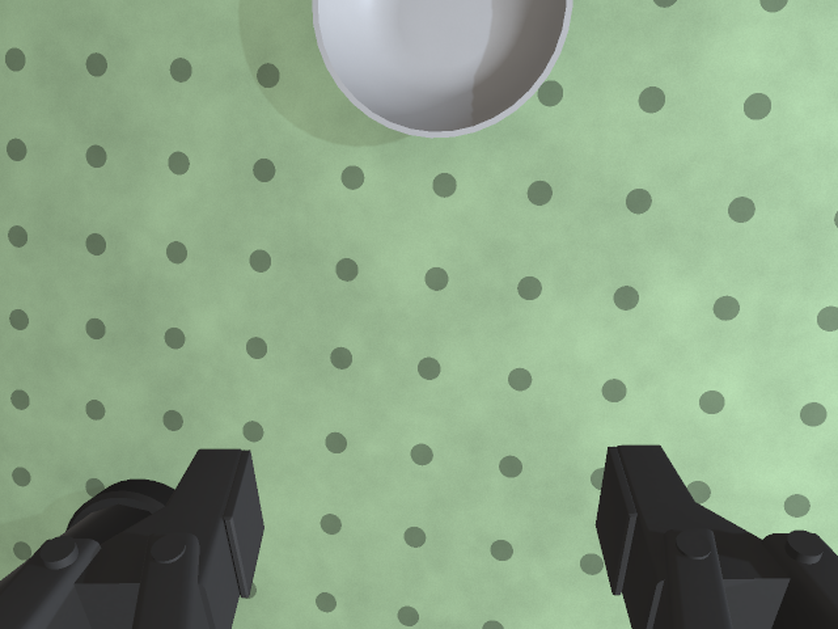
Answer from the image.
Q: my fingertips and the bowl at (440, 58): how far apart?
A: 31.8cm.
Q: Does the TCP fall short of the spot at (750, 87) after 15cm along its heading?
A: Yep.
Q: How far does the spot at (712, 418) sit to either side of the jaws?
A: Right 15.6cm.
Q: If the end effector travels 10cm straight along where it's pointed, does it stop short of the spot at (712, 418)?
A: Yep.
